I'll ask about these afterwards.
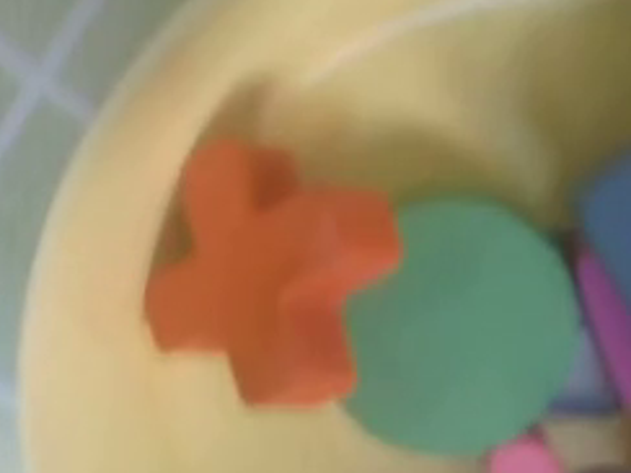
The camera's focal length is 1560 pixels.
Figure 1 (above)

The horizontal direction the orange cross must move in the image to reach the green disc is right.
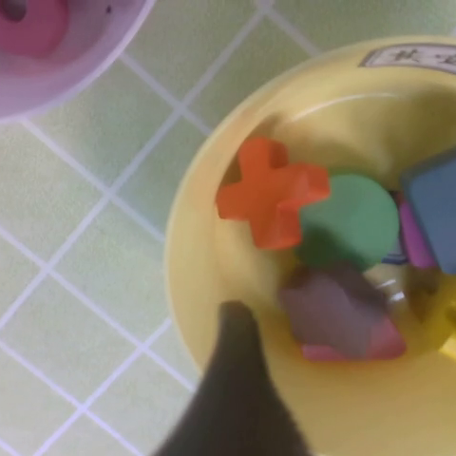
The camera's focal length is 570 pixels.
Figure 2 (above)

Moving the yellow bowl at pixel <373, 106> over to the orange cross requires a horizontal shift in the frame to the left.
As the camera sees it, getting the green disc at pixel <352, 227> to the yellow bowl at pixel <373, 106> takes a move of 6 mm to the right, 39 mm up and 1 mm back.
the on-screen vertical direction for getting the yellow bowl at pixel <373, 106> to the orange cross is down
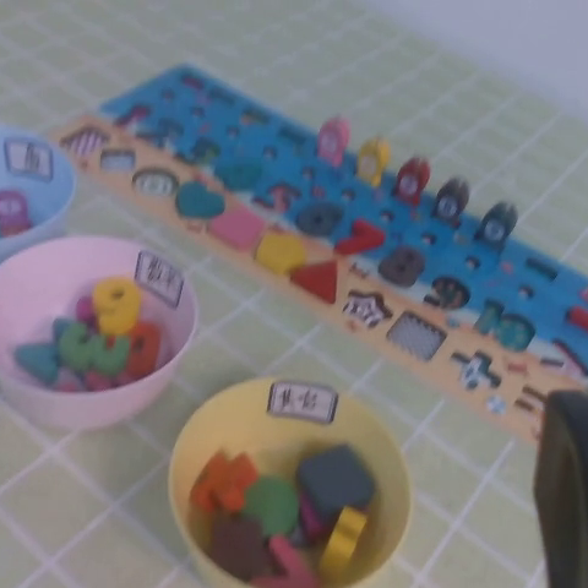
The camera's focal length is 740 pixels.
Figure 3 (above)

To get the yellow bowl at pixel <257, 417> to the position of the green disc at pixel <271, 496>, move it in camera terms 9 mm to the right, 38 mm down and 27 mm back.
